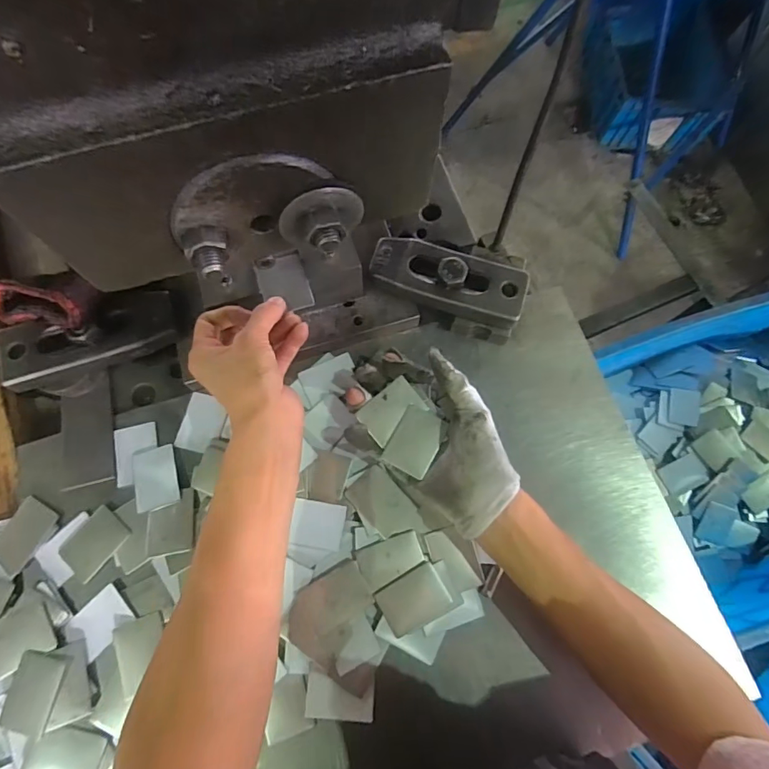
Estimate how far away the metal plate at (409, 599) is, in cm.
34.5
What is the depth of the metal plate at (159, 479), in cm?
37.2
